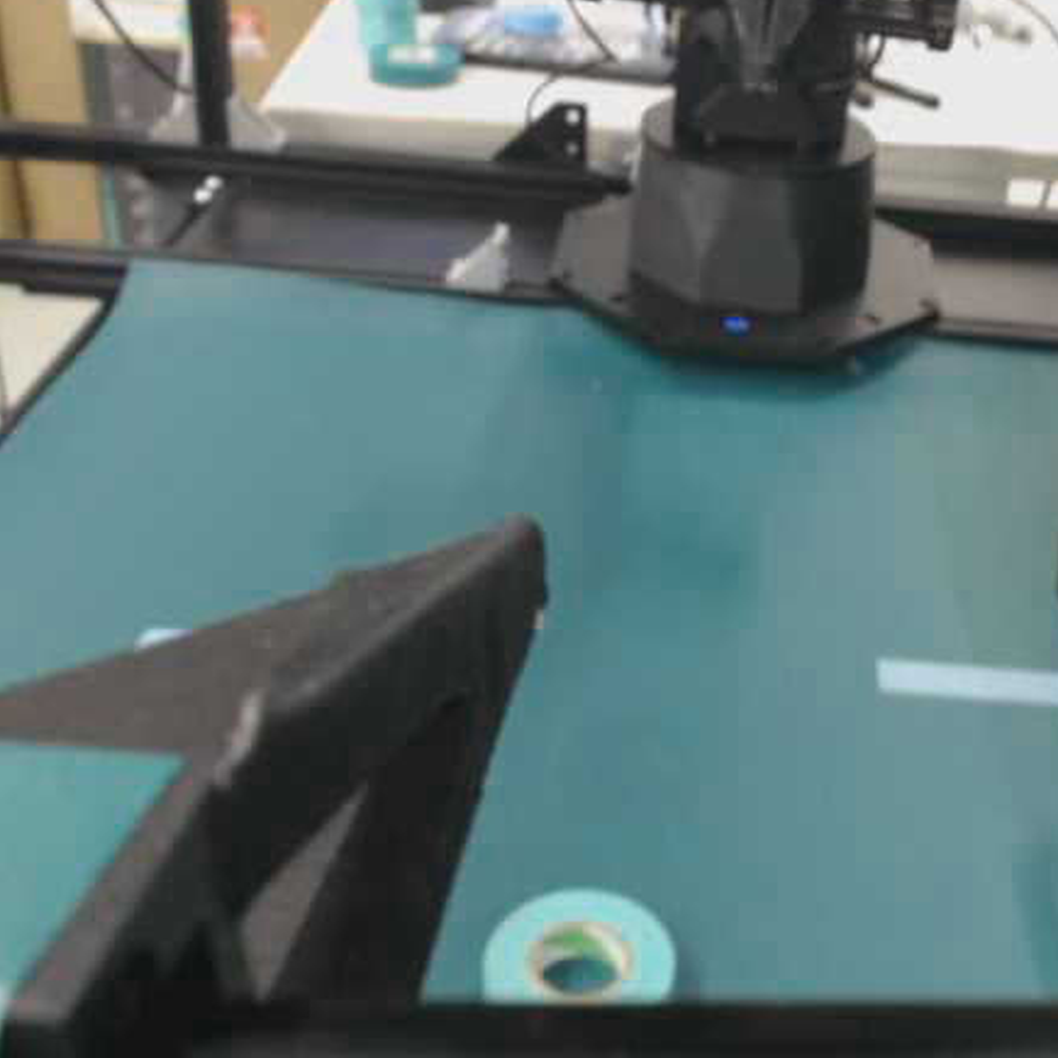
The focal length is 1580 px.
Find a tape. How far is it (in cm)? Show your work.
Location: (574, 947)
Endpoints: (486, 947), (671, 947)
Size in the image = 671 − 486 = 185 px
True size ≈ 5.2 cm
Depth = focal length × true size / size in the image = 1580 × 5.2 / 185 = 44.4 cm
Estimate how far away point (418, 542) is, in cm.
63.1
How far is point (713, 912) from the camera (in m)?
0.480
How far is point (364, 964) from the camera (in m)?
0.117
